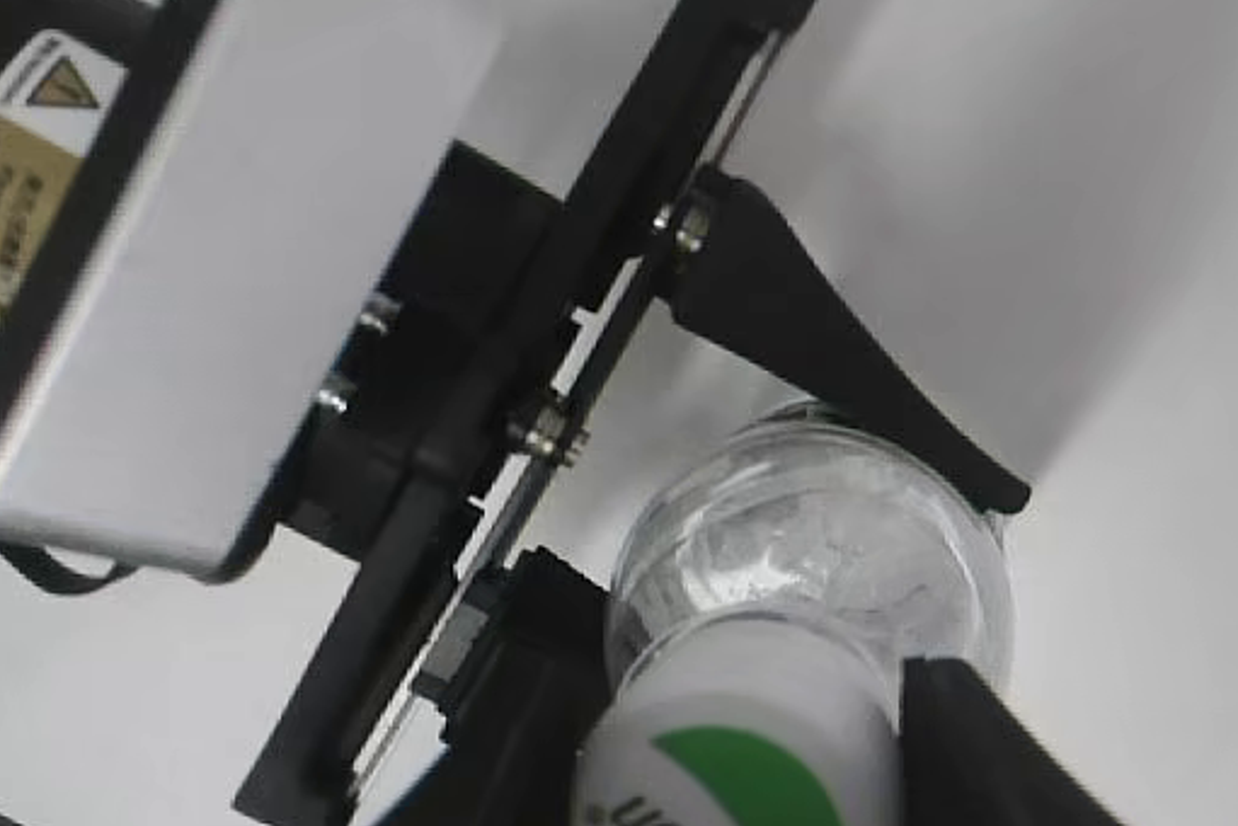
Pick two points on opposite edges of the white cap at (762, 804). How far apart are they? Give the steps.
Real span ≈ 3.0 cm
Edge pixels: (575, 804), (900, 804)
Span in pixels = 900 - 575 = 325 px
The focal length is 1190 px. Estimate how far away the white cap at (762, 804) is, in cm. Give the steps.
Distance from the camera = focal length * real span / span in pixels = 1190 * 3.0 / 325 = 11.0 cm
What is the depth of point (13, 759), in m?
0.35
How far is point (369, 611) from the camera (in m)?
0.19
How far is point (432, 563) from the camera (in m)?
0.19
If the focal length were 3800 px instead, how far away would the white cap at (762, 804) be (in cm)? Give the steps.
Distance from the camera = focal length * real span / span in pixels = 3800 * 3.0 / 325 = 35.1 cm
